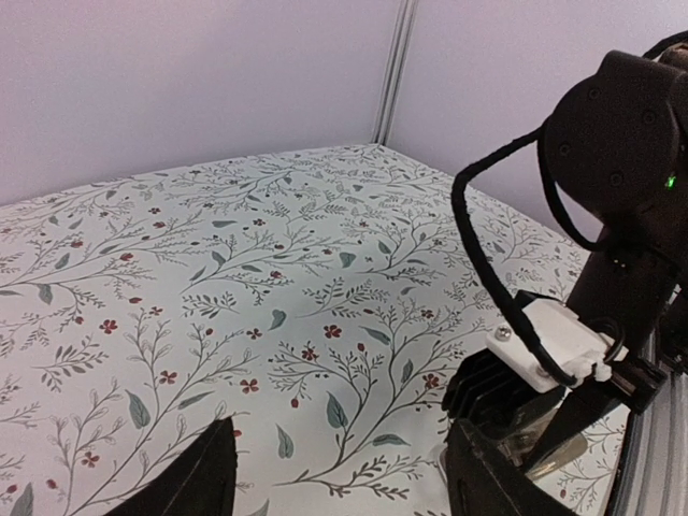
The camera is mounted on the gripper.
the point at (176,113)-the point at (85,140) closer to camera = the point at (85,140)
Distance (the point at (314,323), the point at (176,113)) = 17.3 inches
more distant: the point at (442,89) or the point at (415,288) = the point at (442,89)
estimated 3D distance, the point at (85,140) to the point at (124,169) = 3.3 inches
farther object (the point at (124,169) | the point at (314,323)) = the point at (124,169)
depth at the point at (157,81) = 19.0 inches
